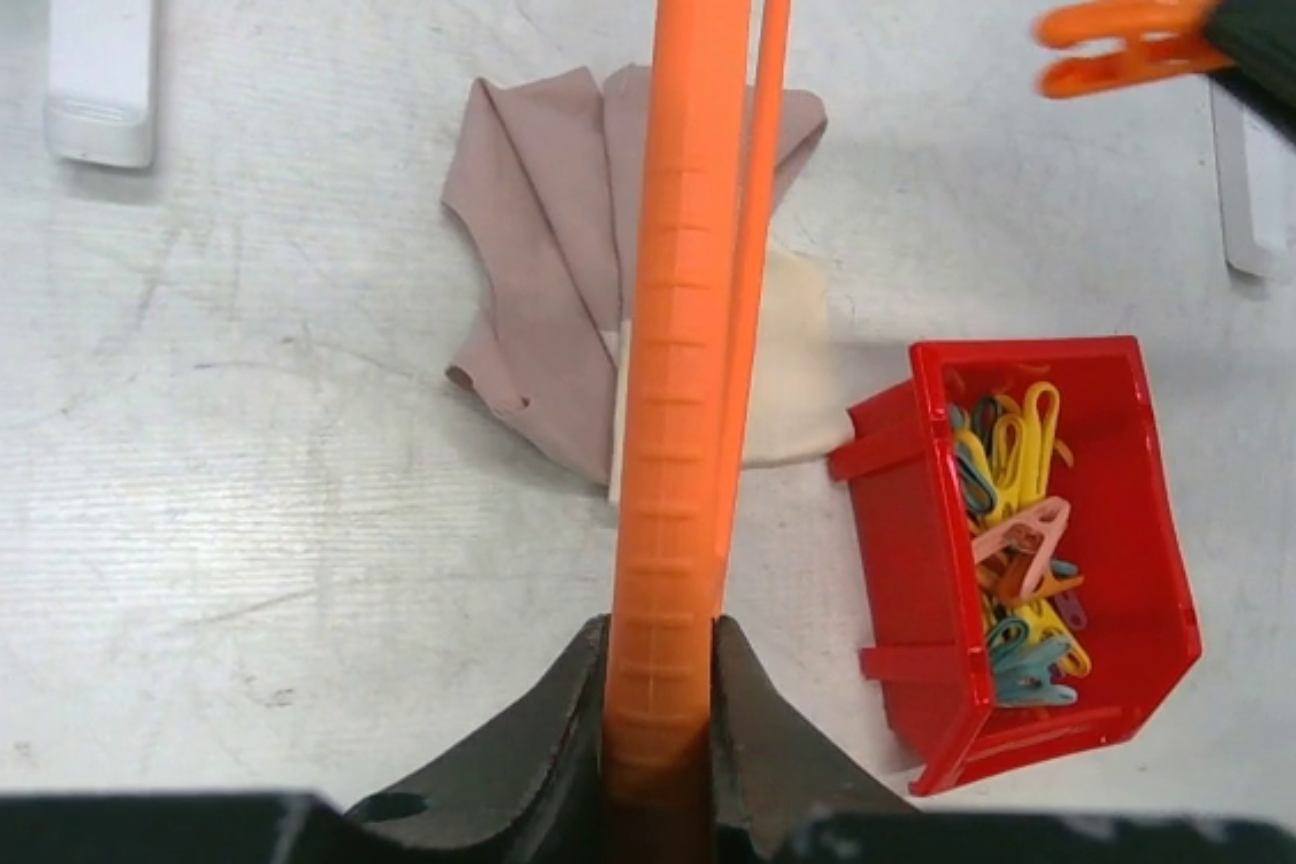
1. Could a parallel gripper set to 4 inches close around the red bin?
No
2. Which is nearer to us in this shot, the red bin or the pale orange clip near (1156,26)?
The pale orange clip
